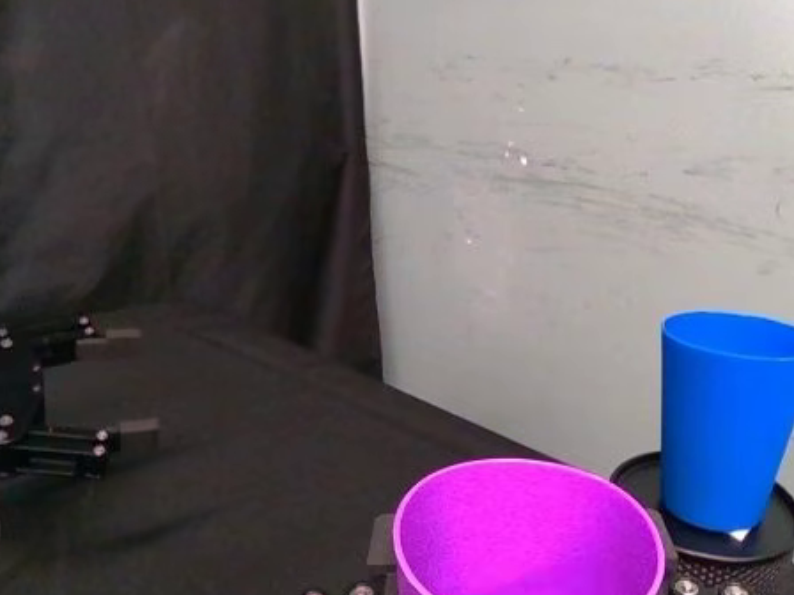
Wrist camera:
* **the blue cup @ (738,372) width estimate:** 4.9 cm.
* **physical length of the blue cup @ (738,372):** 9.5 cm.
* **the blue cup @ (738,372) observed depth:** 26.3 cm.
